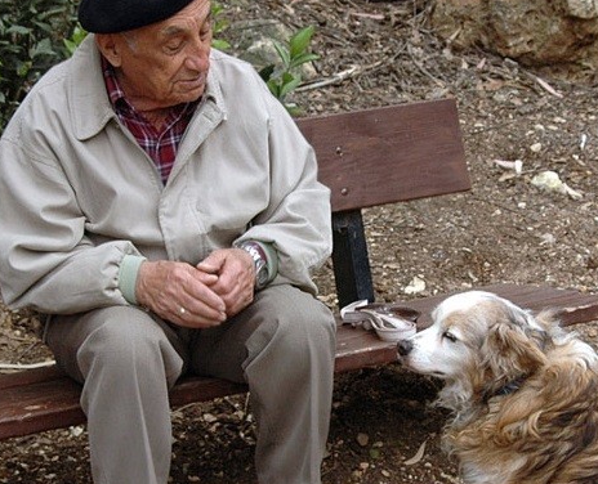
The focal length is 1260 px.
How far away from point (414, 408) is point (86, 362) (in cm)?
172

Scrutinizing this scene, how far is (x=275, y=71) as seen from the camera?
255 inches

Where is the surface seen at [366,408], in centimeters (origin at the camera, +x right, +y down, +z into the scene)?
(26, 64, 483)

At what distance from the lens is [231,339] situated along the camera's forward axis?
3714mm

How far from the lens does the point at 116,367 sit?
3374mm

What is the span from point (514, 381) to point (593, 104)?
3.96 m

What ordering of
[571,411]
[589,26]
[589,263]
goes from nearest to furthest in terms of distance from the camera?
[571,411], [589,263], [589,26]

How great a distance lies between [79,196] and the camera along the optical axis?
370 centimetres

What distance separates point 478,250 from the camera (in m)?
5.94

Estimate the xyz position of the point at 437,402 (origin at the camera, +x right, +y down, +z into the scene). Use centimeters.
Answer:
(43, 50, 393)

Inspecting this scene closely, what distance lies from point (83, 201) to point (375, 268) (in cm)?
236

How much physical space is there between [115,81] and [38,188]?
406 millimetres

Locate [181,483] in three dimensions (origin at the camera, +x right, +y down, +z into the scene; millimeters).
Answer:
(-414, 848, 4409)

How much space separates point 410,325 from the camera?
4.11m

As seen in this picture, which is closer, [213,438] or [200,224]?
[200,224]

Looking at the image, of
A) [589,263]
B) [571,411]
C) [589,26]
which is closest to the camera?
[571,411]

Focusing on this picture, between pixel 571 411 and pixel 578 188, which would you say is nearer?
pixel 571 411

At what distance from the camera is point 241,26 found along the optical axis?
22.5ft

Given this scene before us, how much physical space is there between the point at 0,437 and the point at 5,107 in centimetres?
243

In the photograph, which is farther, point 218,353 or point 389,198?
point 389,198

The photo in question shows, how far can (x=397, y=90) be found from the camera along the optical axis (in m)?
7.02

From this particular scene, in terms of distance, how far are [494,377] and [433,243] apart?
2.49 meters

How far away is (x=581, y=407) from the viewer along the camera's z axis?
3.47 meters
